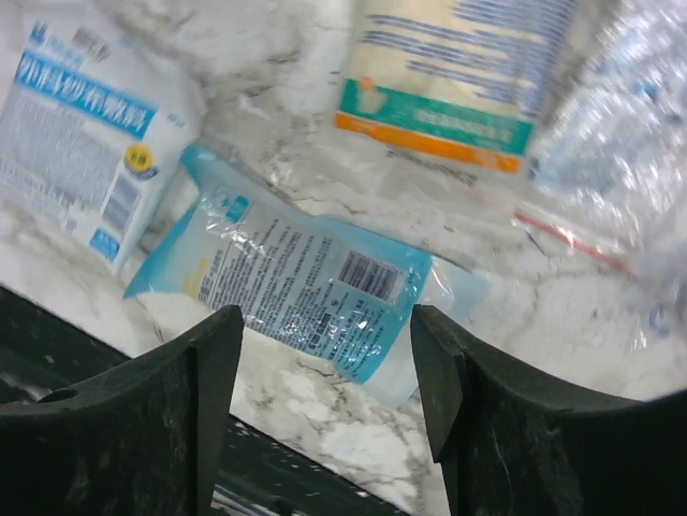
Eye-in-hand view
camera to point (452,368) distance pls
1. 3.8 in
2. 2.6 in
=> 1
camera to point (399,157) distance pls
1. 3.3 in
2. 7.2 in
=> 2
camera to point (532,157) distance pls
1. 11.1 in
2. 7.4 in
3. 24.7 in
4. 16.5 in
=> 2
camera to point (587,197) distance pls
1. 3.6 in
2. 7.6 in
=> 2
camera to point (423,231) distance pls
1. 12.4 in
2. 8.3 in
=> 2
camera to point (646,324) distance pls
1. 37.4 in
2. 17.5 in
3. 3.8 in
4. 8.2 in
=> 4
